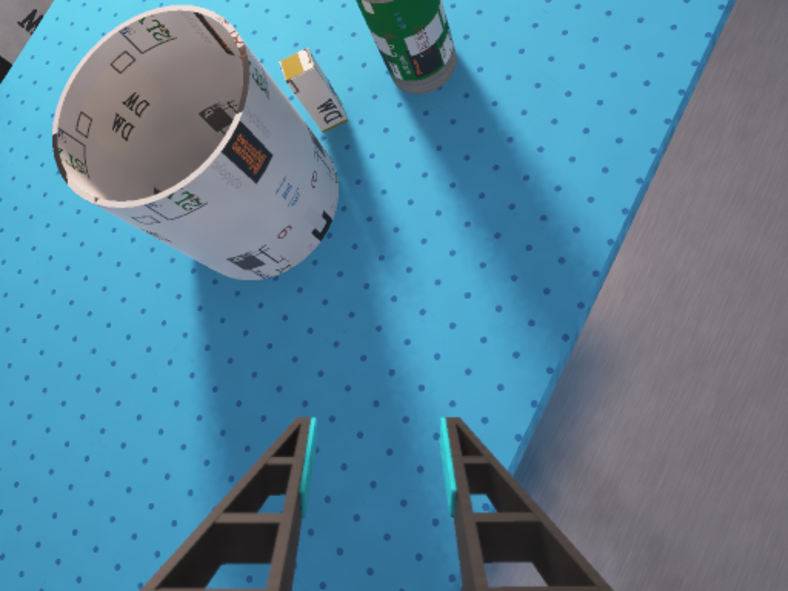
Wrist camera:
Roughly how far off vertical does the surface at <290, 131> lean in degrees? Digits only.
0
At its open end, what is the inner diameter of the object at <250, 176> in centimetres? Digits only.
10.9
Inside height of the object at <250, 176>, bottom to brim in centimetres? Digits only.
11.6
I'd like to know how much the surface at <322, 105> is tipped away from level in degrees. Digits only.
90
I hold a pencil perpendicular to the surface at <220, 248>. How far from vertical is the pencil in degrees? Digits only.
90
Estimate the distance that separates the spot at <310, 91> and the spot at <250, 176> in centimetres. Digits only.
9.9
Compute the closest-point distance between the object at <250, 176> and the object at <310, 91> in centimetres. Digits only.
0.6
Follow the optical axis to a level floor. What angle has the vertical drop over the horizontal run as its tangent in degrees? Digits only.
67
